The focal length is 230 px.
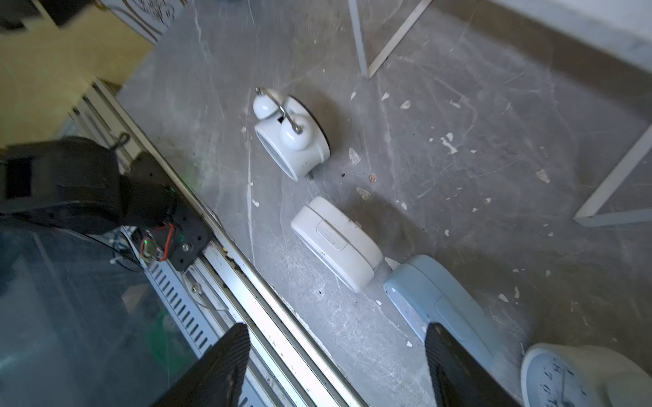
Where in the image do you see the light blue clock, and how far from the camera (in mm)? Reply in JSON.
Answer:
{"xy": [440, 296], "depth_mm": 171}

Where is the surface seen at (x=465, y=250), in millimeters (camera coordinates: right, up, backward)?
(147, -47, -255)

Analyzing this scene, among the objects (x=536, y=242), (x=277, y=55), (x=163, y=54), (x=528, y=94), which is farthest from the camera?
(x=163, y=54)

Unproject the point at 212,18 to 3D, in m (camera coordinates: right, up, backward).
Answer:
(-0.218, 0.313, -0.413)

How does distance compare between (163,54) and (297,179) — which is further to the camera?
(163,54)

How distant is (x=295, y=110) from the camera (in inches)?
9.44

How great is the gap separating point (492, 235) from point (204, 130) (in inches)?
16.82

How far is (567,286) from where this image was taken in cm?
22.8

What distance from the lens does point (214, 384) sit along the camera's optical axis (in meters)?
0.071

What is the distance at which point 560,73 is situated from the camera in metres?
0.263

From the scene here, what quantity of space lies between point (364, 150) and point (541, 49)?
0.766 feet

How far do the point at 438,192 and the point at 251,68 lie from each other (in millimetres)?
336

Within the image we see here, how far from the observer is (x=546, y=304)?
230mm

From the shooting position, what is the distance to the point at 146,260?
1.146 ft

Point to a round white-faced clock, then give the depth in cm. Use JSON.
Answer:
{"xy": [578, 373], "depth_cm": 18.1}

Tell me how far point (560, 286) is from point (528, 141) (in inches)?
5.76

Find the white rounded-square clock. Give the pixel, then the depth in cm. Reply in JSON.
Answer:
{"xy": [335, 243], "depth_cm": 19.9}

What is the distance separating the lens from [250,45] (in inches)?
14.93

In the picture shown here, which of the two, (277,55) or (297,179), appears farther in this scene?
(277,55)

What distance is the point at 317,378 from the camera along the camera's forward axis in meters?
0.268
